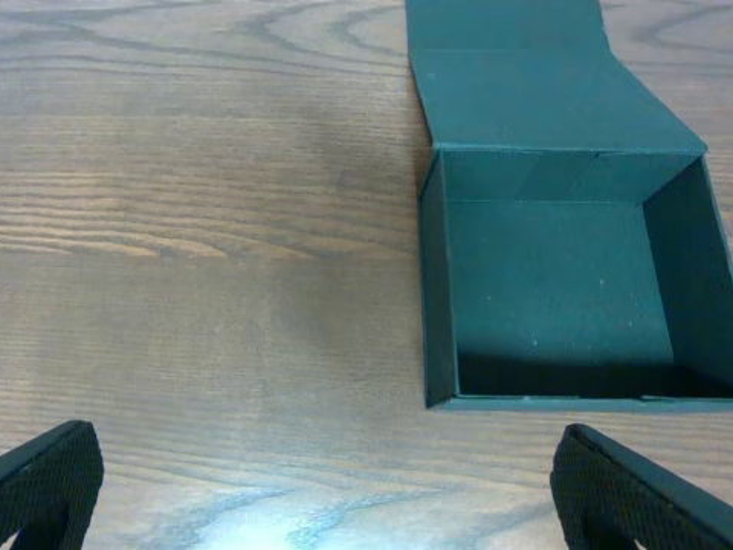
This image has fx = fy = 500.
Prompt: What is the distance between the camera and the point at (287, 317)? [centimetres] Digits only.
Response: 40.0

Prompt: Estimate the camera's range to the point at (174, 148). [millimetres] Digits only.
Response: 443

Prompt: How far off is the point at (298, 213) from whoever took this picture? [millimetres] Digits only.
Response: 430

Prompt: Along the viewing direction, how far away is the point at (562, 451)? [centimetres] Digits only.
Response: 9.7

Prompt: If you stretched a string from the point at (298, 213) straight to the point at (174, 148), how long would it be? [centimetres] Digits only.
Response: 13.3

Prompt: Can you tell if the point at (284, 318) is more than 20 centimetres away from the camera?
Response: yes

